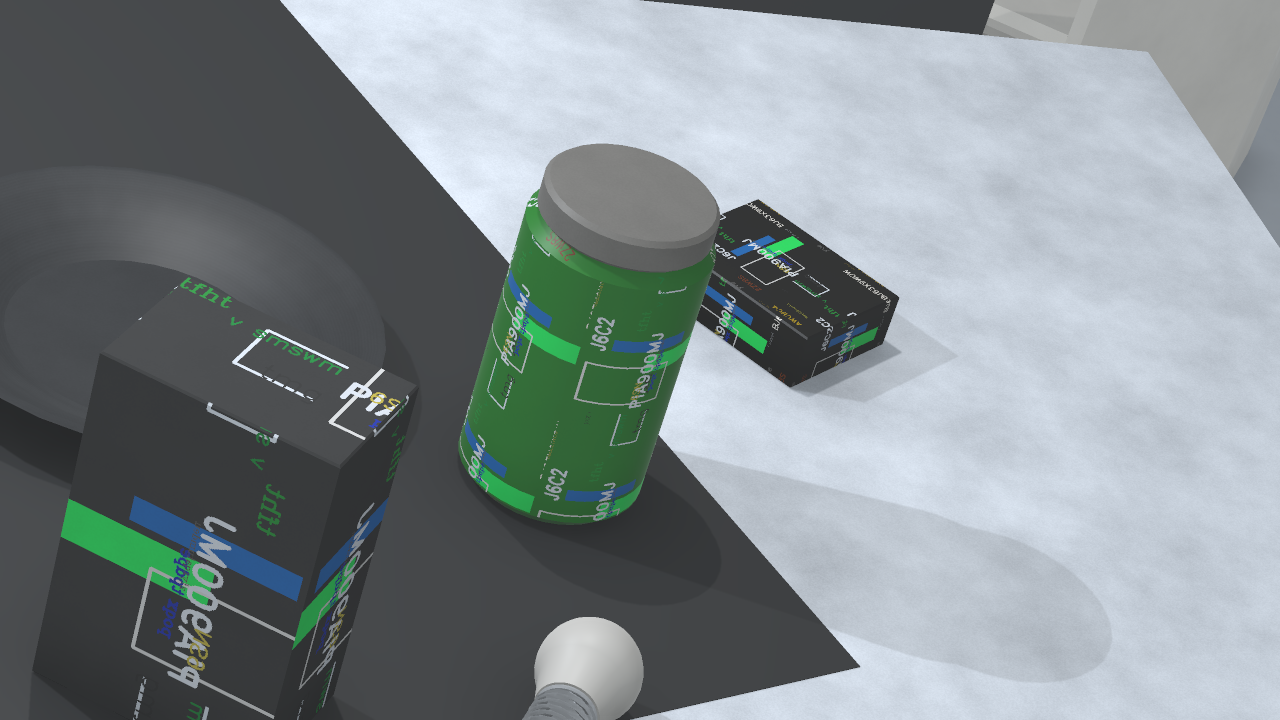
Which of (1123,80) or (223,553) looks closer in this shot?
(223,553)

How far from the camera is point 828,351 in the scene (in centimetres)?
157.9

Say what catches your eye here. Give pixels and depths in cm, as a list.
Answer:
- jar (590, 333): 138.1 cm

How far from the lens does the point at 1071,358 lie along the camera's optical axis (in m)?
1.654

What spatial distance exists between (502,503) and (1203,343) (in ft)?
1.401

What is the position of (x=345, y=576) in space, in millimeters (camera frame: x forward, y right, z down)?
(1256, -106, 78)

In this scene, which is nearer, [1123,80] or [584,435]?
[584,435]

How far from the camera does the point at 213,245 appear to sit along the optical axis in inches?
59.93

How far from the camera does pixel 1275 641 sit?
1.508 metres

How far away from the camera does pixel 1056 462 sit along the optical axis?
1.578 m

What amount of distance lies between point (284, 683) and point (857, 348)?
44.2 cm

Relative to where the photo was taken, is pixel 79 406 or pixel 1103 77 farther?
pixel 1103 77

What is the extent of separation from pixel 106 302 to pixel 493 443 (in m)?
0.184

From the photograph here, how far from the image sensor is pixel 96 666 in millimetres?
1271

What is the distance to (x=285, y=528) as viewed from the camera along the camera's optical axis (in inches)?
47.52

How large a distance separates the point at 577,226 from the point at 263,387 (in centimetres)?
19.6

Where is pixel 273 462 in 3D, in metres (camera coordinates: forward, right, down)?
(1.196, -0.126, 0.035)

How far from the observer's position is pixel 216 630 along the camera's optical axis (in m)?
1.240
